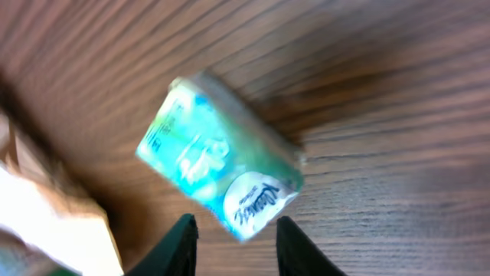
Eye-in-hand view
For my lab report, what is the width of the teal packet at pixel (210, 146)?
0.067 m
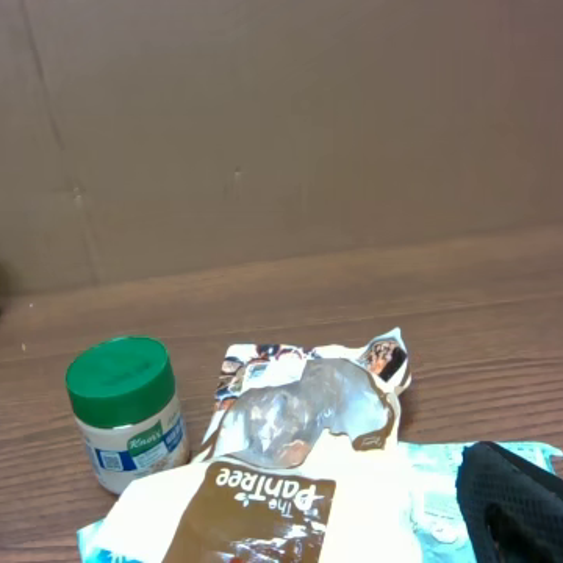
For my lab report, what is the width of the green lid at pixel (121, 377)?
0.062 m
